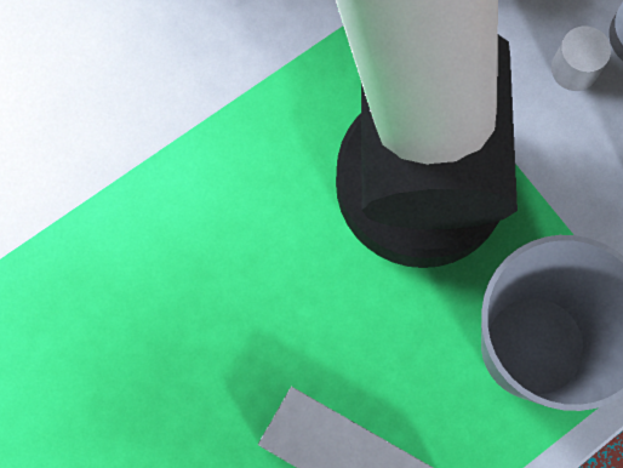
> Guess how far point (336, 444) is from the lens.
58.3 cm.
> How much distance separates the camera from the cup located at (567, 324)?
61.8 cm.
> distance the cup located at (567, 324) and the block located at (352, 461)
15.2 cm.
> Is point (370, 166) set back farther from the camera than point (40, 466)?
No.
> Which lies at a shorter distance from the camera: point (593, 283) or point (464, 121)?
Point (464, 121).
